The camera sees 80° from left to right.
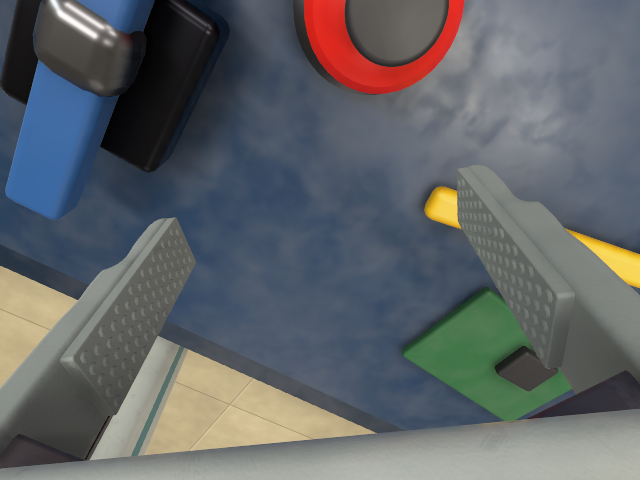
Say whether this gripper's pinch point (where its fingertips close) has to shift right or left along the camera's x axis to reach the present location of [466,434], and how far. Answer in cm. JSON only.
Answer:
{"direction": "right", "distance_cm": 1.8}

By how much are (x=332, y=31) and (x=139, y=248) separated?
0.180 m

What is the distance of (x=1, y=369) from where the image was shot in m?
1.845

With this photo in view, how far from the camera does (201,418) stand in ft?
6.591

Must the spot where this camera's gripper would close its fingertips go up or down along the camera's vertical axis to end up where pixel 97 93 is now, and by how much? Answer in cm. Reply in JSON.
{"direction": "up", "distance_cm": 9.1}

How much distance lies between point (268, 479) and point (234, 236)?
386 mm

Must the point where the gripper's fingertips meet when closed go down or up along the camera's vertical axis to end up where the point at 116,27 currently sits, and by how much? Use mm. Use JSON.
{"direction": "up", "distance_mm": 125}

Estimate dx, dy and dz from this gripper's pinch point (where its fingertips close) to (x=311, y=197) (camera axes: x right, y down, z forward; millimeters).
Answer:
(-7, -36, 245)

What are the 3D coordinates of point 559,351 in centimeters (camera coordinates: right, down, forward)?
(5.2, 2.4, 8.3)

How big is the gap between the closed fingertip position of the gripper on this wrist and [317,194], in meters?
0.246

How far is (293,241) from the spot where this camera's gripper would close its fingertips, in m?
0.274

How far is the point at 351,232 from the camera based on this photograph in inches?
16.18

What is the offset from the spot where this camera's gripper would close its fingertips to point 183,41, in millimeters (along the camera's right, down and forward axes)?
(-97, -135, 129)

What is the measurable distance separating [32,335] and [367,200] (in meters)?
1.947

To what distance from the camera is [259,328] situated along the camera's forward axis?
0.487m

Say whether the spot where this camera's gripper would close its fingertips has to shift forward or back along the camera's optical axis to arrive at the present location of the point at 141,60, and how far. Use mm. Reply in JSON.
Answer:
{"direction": "forward", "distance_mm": 121}

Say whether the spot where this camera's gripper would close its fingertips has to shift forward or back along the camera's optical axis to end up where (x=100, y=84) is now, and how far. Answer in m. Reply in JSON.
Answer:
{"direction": "forward", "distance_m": 0.106}

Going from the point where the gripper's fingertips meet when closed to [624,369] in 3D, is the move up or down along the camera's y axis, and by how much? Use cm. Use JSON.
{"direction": "down", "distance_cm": 2.9}

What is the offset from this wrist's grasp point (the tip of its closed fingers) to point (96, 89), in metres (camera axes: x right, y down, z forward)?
(-0.147, -0.092, 0.108)

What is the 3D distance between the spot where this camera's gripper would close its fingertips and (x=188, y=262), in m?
0.053
